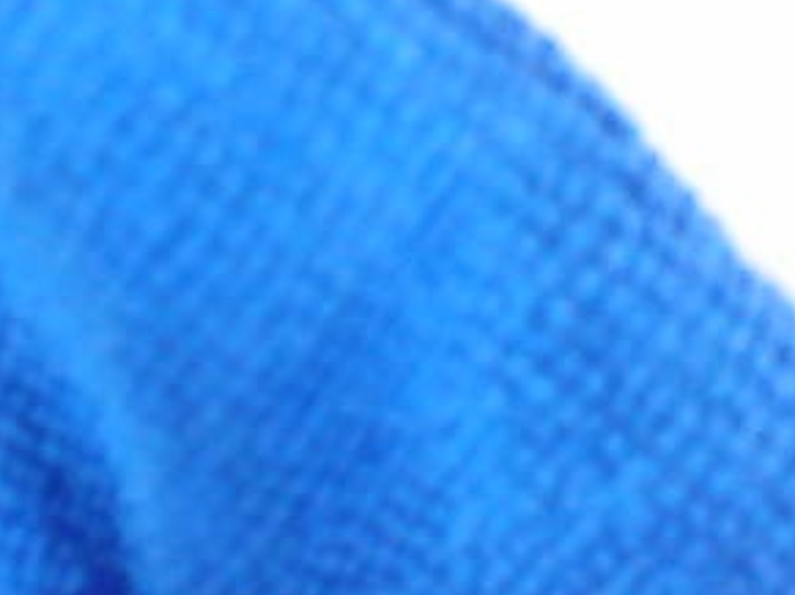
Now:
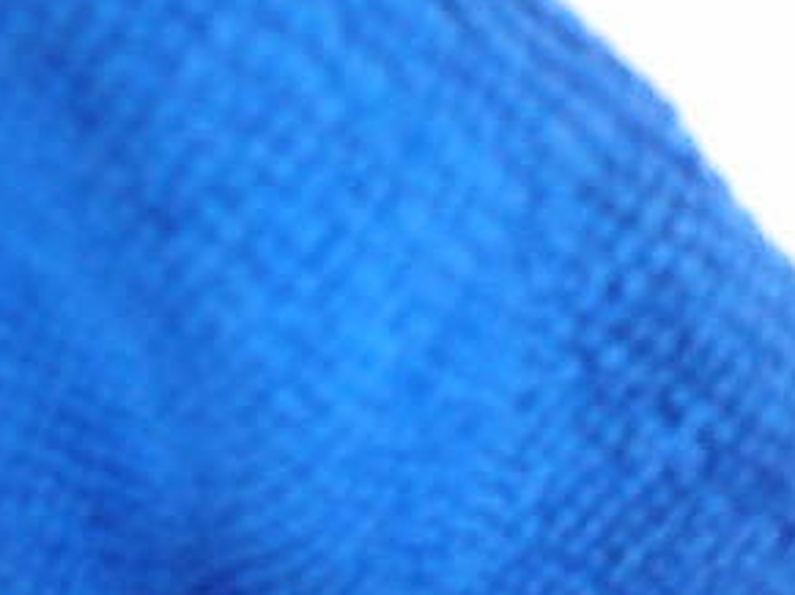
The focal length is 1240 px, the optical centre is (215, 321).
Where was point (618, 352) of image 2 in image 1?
moved
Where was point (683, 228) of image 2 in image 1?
moved
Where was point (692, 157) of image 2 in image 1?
moved
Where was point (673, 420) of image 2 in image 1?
moved
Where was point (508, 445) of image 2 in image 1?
moved
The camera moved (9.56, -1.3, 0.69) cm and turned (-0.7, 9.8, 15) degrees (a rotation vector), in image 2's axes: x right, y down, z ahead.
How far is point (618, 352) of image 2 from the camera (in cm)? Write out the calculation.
Same point in image 1: it moved, so can't triangulate
Depth by eye ≈ 8.2 cm
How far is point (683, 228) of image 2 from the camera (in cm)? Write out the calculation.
Same point in image 1: it moved, so can't triangulate
Depth by eye ≈ 8.0 cm
